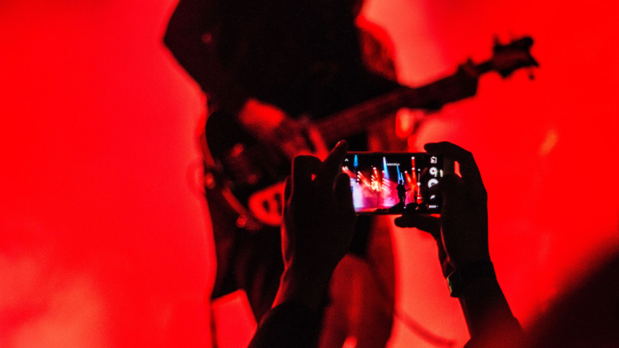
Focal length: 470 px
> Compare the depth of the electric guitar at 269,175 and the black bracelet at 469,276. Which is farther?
electric guitar
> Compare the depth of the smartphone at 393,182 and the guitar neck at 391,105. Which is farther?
guitar neck
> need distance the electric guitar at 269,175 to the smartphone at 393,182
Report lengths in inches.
20.5
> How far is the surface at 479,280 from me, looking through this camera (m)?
0.534
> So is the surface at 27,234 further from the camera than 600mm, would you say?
yep
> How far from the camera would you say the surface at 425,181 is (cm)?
69.3
